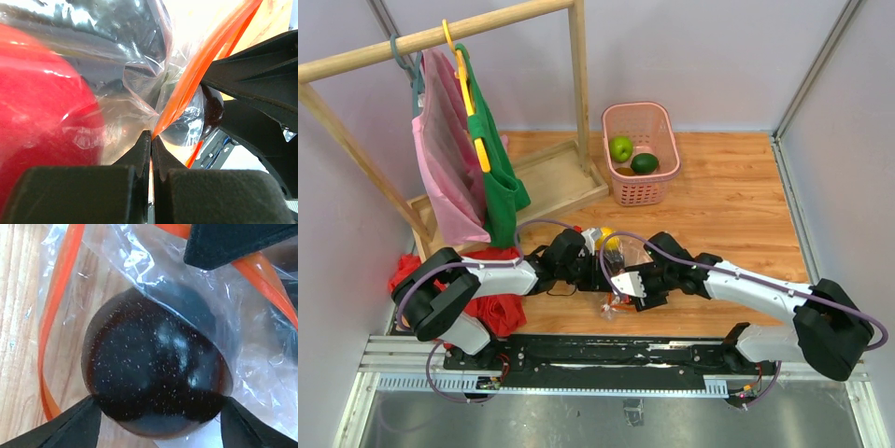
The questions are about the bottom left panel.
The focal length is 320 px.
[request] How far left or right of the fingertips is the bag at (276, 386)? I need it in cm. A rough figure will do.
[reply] Maybe 7 centimeters to the right.
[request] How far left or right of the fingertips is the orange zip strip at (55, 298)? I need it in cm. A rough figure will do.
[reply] Maybe 5 centimeters to the left.
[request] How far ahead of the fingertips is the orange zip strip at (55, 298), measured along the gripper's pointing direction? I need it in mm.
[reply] Approx. 40 millimeters.
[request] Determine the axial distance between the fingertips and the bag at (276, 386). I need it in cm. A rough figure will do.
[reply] 3 centimeters ahead.
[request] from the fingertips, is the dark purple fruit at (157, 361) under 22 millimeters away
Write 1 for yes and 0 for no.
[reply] 0
